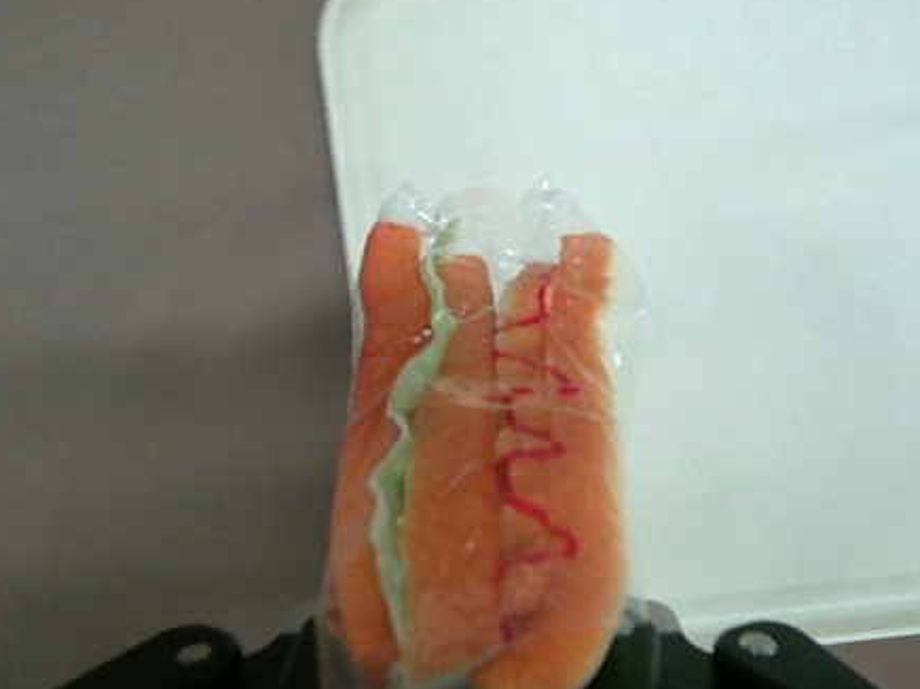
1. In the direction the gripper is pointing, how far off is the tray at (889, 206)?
Close to 0.145 metres.
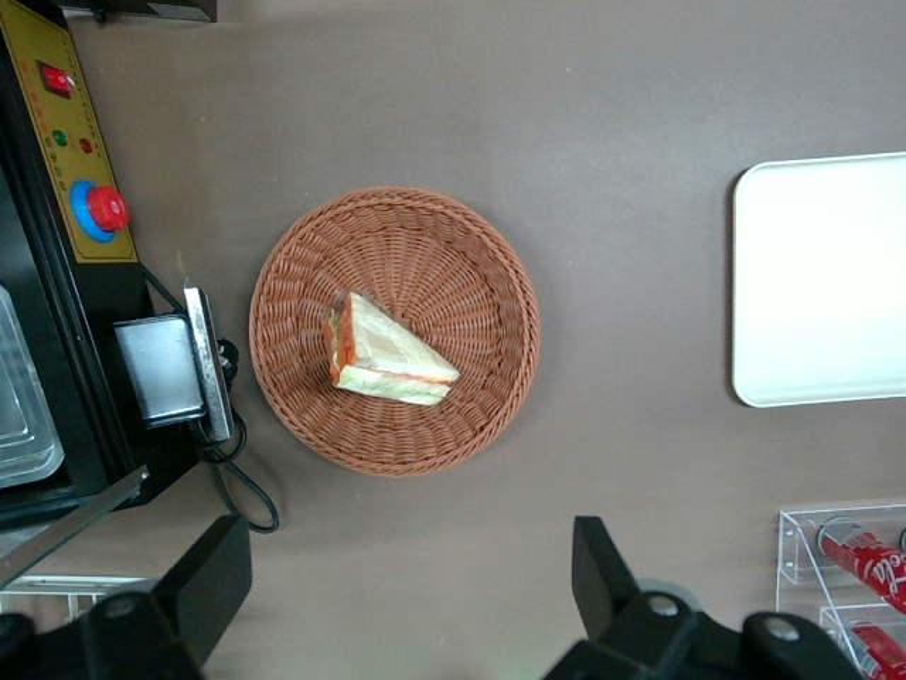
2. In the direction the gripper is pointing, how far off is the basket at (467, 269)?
Close to 0.433 metres.
